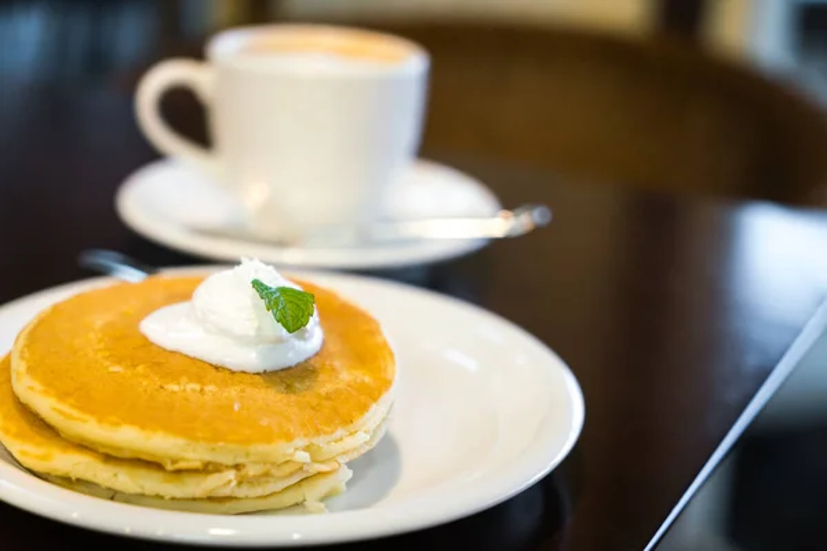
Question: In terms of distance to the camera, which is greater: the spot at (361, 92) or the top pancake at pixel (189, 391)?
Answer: Farther: the spot at (361, 92)

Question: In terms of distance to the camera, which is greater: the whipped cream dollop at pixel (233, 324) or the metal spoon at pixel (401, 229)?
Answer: Farther: the metal spoon

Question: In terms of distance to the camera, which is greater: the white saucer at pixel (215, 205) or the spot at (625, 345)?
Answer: Farther: the white saucer at pixel (215, 205)

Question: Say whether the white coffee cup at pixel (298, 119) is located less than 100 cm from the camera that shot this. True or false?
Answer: true

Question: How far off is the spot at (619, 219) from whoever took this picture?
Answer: About 69.1 cm from the camera.

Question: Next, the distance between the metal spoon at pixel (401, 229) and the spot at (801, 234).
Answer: Close to 17.4 cm.

